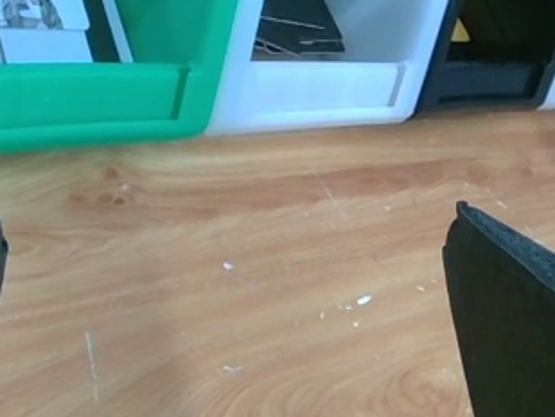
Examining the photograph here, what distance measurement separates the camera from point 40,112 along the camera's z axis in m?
0.239

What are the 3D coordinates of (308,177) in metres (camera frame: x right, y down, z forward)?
(0.013, -0.015, 0.357)

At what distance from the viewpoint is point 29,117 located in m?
0.238

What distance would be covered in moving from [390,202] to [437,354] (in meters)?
0.074

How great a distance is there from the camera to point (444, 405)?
35.1cm

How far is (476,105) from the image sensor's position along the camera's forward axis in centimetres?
41.2

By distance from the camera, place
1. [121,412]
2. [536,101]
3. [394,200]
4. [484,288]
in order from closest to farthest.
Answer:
[484,288]
[121,412]
[394,200]
[536,101]

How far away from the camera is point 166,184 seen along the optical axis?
30.6 cm

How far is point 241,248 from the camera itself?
0.317 metres

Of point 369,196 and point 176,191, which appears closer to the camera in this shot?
point 176,191

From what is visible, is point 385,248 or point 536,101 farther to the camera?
point 536,101

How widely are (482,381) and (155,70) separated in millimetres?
170

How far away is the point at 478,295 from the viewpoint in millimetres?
133

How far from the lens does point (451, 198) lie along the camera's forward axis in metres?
0.414

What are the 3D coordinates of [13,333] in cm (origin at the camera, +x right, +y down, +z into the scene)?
(-8.4, 3.9, 24.7)

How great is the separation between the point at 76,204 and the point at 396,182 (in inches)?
6.86

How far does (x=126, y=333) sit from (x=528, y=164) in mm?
295

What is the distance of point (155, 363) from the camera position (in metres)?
0.274

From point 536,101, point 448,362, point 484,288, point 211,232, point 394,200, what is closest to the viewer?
point 484,288

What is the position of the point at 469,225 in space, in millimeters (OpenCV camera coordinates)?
(33, 3, 137)

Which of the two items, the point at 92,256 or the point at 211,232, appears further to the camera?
the point at 211,232

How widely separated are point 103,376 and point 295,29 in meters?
0.182

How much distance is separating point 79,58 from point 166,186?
0.061 metres
